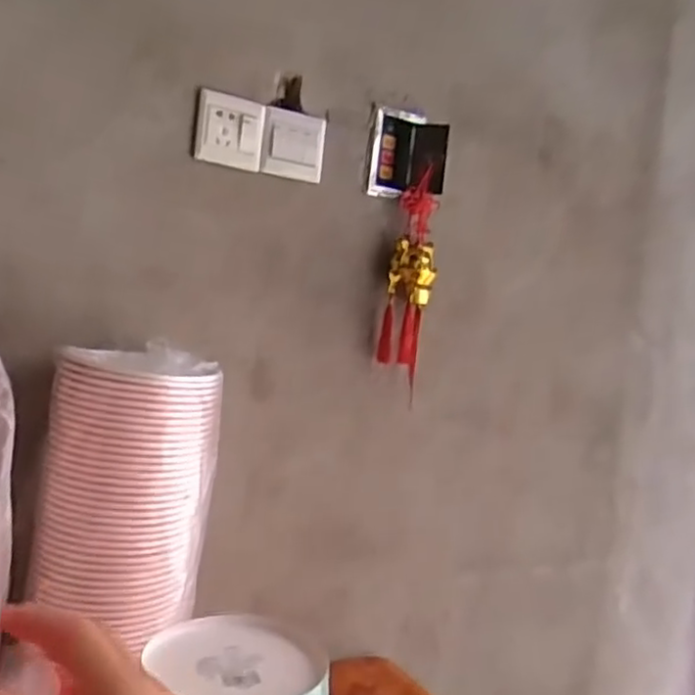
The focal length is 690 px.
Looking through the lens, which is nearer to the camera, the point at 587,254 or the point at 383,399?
the point at 383,399

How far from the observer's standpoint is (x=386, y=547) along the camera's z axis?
102.7 centimetres

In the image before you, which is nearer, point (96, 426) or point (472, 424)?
point (96, 426)

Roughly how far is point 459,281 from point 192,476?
0.539 metres

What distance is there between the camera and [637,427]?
1302 mm

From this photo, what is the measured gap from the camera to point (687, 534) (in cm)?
137.9

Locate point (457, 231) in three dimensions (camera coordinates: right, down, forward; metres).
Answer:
(0.170, -0.179, 1.067)

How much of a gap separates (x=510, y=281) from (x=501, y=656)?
0.655 meters

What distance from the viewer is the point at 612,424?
126.3 centimetres

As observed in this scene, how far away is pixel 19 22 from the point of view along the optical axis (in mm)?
737

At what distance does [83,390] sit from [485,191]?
666 millimetres

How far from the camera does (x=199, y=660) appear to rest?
0.494 meters

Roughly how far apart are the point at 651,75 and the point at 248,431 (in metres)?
0.920

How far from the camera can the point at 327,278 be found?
3.101 ft

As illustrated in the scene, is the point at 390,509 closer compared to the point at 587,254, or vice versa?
the point at 390,509

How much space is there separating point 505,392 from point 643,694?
745 millimetres

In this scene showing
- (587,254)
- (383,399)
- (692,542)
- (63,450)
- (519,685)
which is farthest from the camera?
(692,542)

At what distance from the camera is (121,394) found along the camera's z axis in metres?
0.681

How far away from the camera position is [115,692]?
0.980ft

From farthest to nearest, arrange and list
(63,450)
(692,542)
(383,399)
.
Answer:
(692,542) → (383,399) → (63,450)

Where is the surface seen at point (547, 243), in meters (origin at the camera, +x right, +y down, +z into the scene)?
(0.314, -0.164, 1.085)

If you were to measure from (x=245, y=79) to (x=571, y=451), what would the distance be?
2.650ft

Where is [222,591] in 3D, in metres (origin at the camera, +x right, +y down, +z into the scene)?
(-0.168, 0.328, 0.930)
